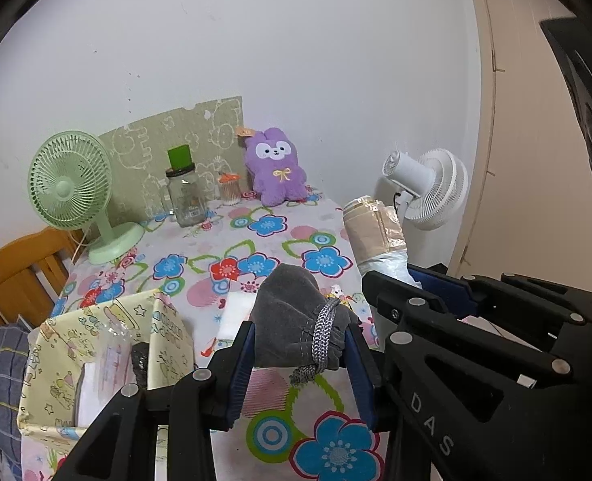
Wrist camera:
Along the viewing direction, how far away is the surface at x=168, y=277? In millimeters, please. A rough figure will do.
approx. 397 mm
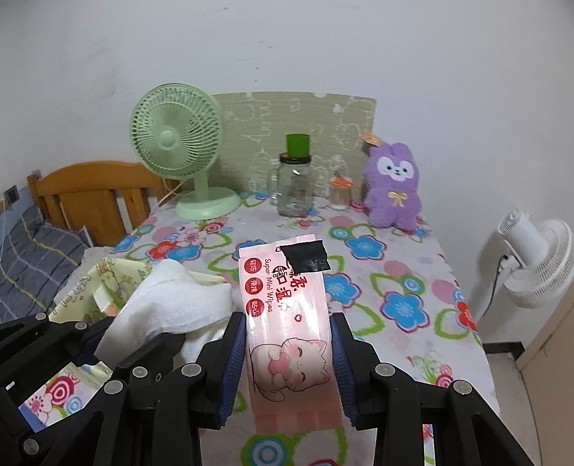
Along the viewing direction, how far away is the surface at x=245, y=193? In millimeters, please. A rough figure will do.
approx. 737 mm
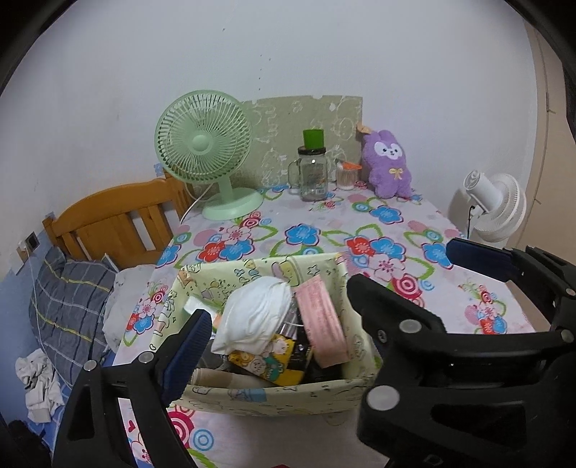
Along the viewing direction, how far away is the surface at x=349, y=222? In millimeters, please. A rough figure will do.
approx. 477 mm
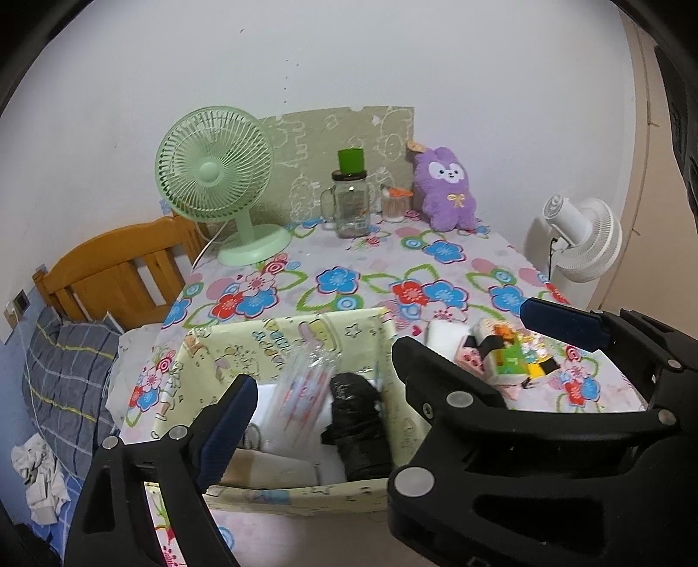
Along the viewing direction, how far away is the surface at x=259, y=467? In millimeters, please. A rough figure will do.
approx. 167 mm
